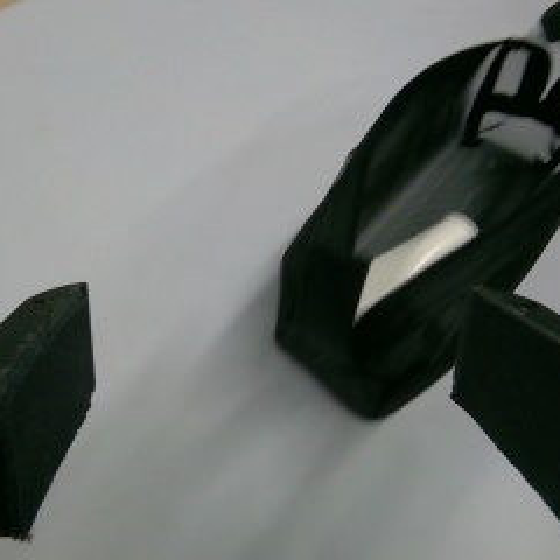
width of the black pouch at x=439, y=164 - 75 millimeters.
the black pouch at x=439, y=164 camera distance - 297 millimeters.
